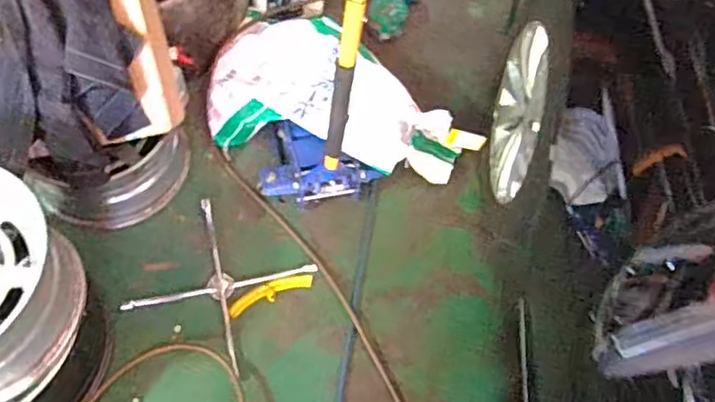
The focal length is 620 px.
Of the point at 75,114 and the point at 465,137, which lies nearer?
the point at 75,114

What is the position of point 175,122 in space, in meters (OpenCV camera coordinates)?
(-0.446, -0.193, 1.511)

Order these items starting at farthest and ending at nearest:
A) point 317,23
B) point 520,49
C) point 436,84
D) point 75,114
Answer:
point 436,84 → point 317,23 → point 520,49 → point 75,114

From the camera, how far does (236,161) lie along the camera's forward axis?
5.862 ft

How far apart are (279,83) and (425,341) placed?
2.624 feet

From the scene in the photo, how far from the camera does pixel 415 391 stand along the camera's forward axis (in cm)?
150.6

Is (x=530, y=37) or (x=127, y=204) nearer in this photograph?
(x=530, y=37)

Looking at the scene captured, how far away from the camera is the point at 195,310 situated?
1.54 meters

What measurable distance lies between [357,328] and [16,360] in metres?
0.76

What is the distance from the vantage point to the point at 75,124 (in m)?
1.40

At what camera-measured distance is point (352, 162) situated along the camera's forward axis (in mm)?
1644

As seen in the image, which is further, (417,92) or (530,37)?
(417,92)

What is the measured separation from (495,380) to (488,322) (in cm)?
14.2

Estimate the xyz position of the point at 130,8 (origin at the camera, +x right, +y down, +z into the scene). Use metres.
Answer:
(-0.489, -0.415, 1.329)

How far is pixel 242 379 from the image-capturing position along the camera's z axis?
57.30 inches

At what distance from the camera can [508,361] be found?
1.53 meters

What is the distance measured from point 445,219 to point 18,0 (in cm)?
115.7

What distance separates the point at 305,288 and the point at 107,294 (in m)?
0.49

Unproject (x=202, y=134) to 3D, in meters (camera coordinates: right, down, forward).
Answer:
(-0.456, -0.196, 1.817)

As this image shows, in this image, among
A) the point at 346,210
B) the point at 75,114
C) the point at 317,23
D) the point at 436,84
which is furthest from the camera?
the point at 436,84

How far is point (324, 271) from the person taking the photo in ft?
5.29

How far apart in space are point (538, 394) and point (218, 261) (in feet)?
2.80

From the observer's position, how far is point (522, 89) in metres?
1.51
